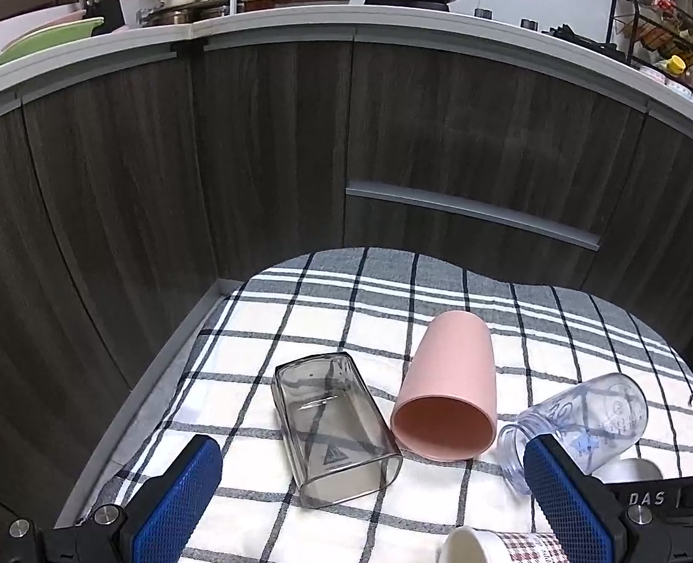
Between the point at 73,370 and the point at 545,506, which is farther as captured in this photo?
the point at 73,370

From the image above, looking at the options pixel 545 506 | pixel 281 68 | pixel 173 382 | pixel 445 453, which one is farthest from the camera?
pixel 173 382

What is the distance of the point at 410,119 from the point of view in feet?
2.237

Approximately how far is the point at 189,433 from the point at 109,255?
0.538m

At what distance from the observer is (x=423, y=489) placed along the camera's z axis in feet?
0.735

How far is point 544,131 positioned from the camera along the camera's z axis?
1.986 ft

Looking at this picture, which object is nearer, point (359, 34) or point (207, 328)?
point (207, 328)

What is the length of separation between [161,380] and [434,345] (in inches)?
33.79

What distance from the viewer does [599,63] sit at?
465 millimetres

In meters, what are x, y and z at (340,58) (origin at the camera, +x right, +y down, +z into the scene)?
(-0.020, -0.451, 0.638)

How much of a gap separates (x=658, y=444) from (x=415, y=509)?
0.261 meters

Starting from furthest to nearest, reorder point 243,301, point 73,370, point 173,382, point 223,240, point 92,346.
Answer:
point 223,240
point 173,382
point 92,346
point 73,370
point 243,301

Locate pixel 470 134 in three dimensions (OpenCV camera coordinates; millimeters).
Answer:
(239, -302, 664)

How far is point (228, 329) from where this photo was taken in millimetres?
351

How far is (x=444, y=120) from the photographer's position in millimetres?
662

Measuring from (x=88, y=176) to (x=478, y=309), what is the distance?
2.195ft

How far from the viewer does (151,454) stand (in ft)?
0.773

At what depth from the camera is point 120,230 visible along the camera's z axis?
64.2 cm

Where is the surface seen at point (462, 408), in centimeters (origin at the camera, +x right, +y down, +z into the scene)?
(8.5, 9.2, 24.8)

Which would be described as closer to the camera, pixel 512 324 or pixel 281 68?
pixel 512 324

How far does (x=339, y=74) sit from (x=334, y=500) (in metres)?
0.722

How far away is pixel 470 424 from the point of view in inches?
9.33

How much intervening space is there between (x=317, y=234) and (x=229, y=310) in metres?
0.551
